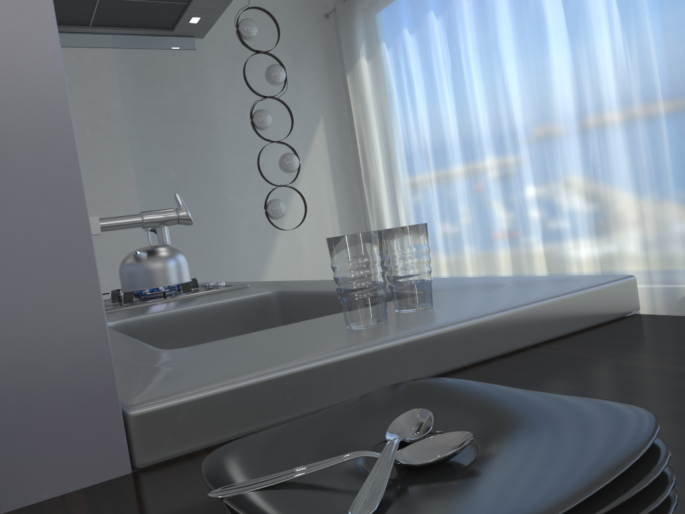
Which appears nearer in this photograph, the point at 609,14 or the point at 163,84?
the point at 609,14

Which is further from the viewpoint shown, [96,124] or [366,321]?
[96,124]

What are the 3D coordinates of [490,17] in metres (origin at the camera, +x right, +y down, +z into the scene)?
(0.96, -1.55, 3.85)

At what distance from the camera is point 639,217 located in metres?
3.10

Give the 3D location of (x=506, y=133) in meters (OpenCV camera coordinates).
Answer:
(1.06, -0.80, 3.86)

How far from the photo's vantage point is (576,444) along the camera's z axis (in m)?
0.32

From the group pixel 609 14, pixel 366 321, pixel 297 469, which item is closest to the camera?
pixel 297 469

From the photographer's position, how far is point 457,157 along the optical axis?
427 centimetres

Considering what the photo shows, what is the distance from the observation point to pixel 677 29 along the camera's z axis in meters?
2.80

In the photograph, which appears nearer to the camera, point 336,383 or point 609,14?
point 336,383

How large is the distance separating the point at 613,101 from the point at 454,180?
4.59 ft

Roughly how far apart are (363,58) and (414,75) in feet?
2.55

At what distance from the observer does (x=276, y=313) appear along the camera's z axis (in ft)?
5.43

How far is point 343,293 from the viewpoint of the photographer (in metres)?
0.74

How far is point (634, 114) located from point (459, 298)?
2667 mm

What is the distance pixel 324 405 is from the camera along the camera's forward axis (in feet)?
1.99

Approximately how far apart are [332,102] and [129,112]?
1840mm

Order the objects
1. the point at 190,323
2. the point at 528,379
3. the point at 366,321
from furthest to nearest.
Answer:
the point at 190,323
the point at 366,321
the point at 528,379

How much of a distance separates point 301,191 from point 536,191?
2309mm

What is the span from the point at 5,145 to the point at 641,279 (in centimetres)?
325

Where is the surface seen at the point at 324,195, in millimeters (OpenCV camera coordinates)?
(-163, -563, 5453)

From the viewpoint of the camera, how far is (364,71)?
518cm

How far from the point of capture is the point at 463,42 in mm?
4095
